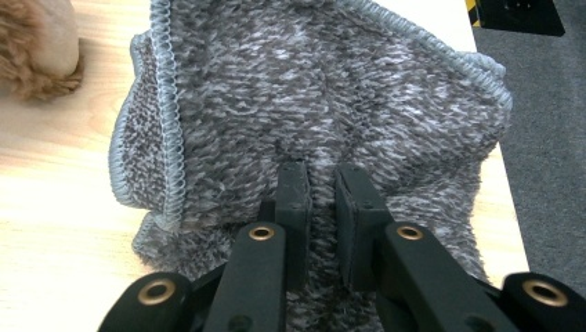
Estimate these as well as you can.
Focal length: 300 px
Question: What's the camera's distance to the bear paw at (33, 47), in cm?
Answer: 15.0 cm or so.

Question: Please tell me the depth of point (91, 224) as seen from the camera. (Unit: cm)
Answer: Its depth is about 13.5 cm.

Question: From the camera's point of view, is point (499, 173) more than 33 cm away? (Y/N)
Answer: N

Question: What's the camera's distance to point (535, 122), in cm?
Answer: Approximately 92.6 cm.

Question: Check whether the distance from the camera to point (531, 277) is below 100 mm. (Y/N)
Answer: Y

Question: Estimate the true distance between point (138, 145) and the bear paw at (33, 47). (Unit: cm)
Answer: It's about 11.2 cm.

